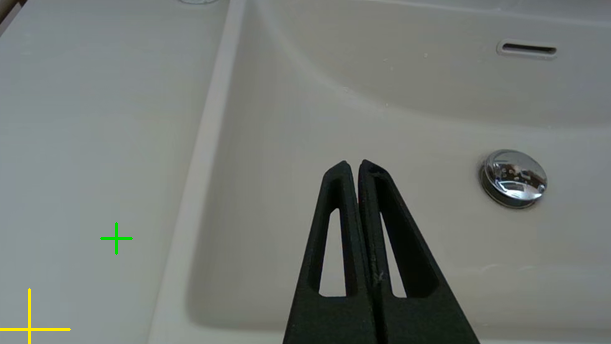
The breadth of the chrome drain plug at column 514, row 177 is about 7.0 centimeters.
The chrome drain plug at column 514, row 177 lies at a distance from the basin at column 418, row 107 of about 13.0 centimeters.
